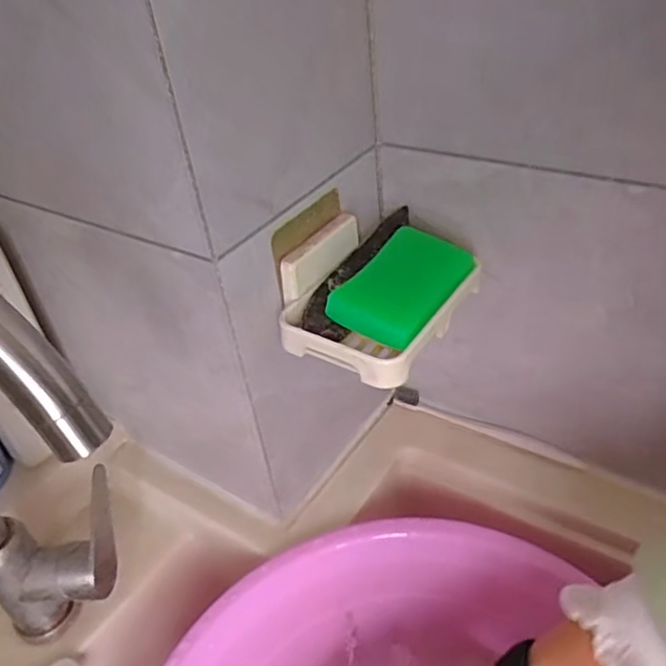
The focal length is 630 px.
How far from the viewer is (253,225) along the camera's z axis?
14.58 inches

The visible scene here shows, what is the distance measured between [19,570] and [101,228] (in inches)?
9.63

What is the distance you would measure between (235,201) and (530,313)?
0.780ft

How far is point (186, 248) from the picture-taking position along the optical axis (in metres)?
0.359

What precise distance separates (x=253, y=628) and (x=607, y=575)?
264 millimetres

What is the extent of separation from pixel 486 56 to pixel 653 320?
20.2 centimetres

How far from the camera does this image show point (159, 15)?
27.6 cm

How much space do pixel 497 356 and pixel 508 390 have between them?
33mm

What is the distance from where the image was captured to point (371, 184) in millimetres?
471

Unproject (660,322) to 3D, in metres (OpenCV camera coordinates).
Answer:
(0.214, -0.007, 0.412)

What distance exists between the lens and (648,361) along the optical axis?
43.1 centimetres

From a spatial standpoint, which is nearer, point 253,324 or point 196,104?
point 196,104

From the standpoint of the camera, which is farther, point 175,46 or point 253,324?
point 253,324

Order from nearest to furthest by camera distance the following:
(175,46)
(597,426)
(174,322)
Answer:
(175,46)
(174,322)
(597,426)

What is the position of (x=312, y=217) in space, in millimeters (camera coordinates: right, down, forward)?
(-13, -76, 416)

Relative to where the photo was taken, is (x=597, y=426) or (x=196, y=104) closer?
(x=196, y=104)

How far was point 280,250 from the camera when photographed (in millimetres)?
398

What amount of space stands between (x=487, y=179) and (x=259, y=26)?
18.0 cm

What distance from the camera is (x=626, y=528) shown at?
0.467m

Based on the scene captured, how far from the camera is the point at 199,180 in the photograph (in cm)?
32.4

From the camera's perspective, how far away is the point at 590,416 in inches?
18.91

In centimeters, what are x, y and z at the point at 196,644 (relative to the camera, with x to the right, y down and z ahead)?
(-9.4, 21.5, 43.5)

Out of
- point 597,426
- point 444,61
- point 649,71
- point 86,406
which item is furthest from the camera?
point 597,426
